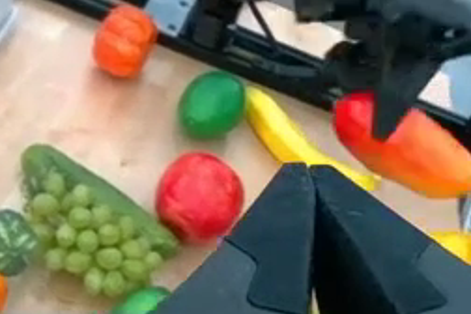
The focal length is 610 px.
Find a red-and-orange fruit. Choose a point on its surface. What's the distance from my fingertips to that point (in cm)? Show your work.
Where the fingertips would meet: at (307, 190), depth ~ 11.0 cm
Red-and-orange fruit: at (408, 146), depth ~ 45.2 cm
Ahead = object depth - fingertip depth = 45.2 - 11.0 = 34.2 cm
Right of the fingertips ~ 10.7 cm
Down from the fingertips ~ 2.8 cm
Total distance = sqrt(ahead**2 + right**2 + down**2) = sqrt(34.2**2 + 10.7**2 + 2.8**2) = 35.9 cm
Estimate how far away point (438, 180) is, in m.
0.452
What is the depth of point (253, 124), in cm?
69.3
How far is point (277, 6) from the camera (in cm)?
87.3
